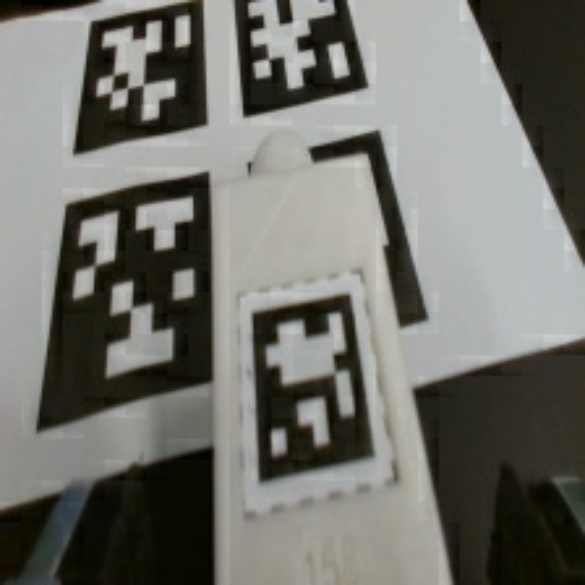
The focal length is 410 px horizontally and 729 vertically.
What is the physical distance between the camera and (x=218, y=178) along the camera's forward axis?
14.1cm

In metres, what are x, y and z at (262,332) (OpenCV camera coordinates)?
(-0.007, 0.005, 0.079)

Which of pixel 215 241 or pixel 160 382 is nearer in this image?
pixel 215 241

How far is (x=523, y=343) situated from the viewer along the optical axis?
0.115 meters

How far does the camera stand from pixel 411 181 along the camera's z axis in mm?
138

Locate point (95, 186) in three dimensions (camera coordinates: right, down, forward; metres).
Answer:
(-0.068, -0.019, 0.141)

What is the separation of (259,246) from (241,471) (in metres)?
0.028

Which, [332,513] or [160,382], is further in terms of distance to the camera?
[160,382]

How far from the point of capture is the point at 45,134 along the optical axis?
0.494 feet

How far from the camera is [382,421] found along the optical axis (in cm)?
7.2

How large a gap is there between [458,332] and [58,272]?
0.120 meters

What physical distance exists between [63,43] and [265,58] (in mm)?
84

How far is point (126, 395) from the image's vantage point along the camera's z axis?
0.112m

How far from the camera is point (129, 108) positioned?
0.155 metres

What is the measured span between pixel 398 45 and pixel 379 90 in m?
0.018

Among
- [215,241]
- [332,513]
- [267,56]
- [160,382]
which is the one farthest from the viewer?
[267,56]

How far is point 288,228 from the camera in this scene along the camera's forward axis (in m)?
0.088

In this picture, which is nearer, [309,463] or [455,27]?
[309,463]

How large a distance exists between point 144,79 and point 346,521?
0.134m

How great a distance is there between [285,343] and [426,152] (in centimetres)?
8.7

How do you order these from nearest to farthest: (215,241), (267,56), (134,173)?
(215,241) < (134,173) < (267,56)

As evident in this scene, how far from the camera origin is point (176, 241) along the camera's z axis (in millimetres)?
131

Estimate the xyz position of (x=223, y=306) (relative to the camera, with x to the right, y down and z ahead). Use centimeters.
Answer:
(-1.4, 0.2, 8.1)
